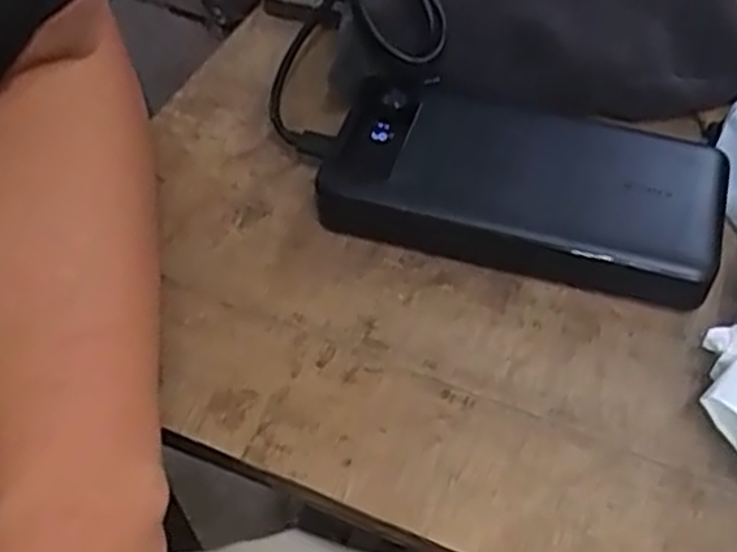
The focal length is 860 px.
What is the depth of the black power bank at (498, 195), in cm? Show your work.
Endpoints: (323, 158), (720, 248)
Actual size ≈ 16.3 cm
Size in the image = √((720 − 323)² + (248 − 158)²) = 407 px
Depth = focal length × actual size ÷ size in the image = 860 × 16.3 ÷ 407 = 34.4 cm
